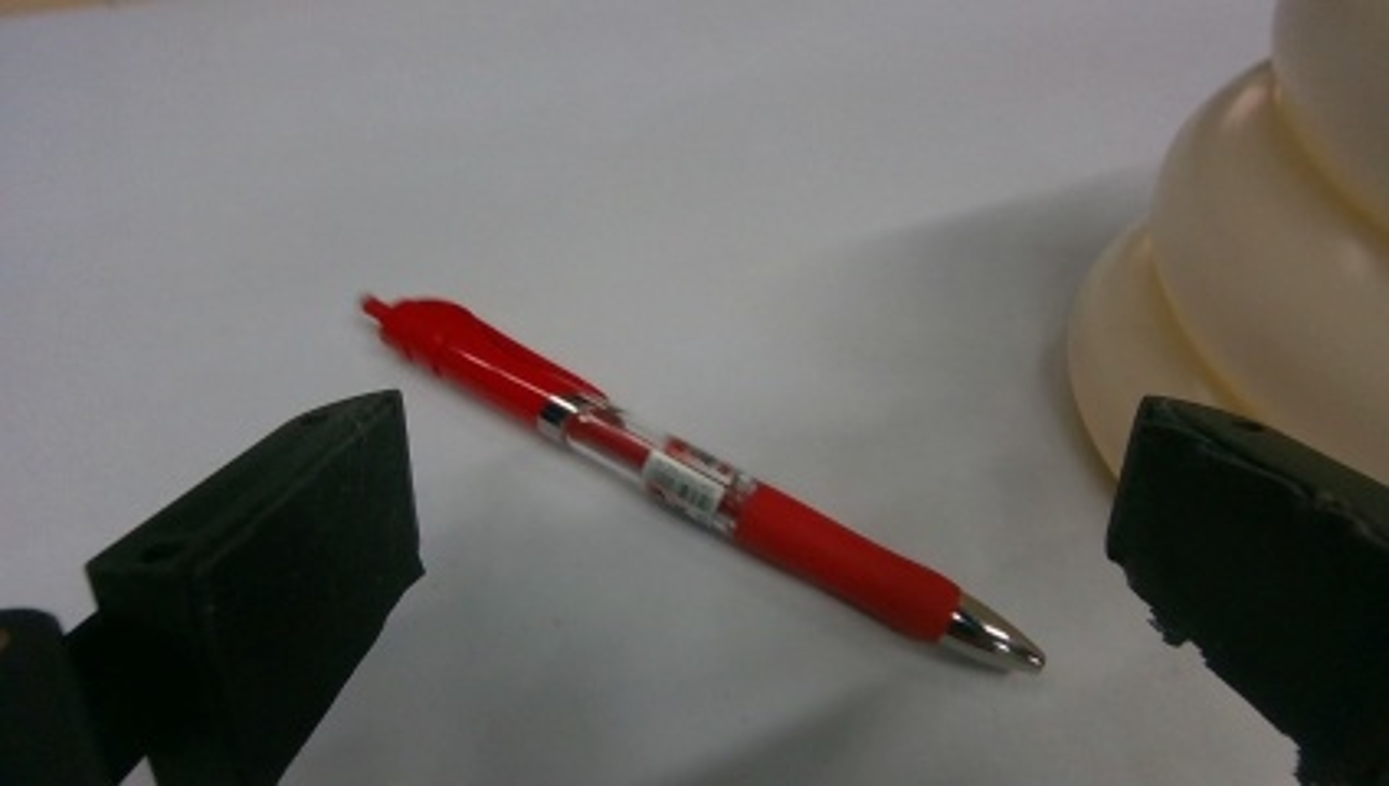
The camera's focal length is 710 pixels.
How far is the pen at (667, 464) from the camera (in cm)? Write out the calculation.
Real size ≈ 14.9 cm
Edges: (369, 298), (1036, 670)
Size in pixels = √((1036 - 369)² + (670 - 298)²) = 764 px
Distance from the camera = focal length × real size / size in pixels = 710 × 14.9 / 764 = 13.8 cm
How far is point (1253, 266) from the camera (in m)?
0.101
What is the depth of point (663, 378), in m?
0.155
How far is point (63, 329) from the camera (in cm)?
15.9
